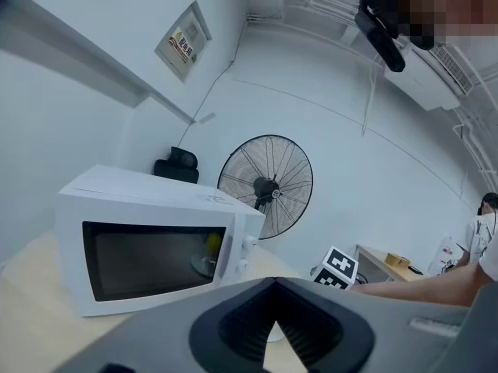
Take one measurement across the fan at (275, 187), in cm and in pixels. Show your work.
True size ≈ 66.6 cm
Edges: (241, 145), (299, 216)
Apparent size = √((299 − 241)² + (216 − 145)²) = 92 px
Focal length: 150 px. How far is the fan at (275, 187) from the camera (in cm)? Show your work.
Distance from the camera = focal length × true size ÷ apparent size = 150 × 66.6 ÷ 92 = 108.6 cm
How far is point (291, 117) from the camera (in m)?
1.513
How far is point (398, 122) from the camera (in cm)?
151.8
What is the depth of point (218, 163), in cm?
156.6
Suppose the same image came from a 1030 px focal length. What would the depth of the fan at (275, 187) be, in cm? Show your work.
Distance from the camera = focal length × true size ÷ apparent size = 1030 × 66.6 ÷ 92 = 745.6 cm
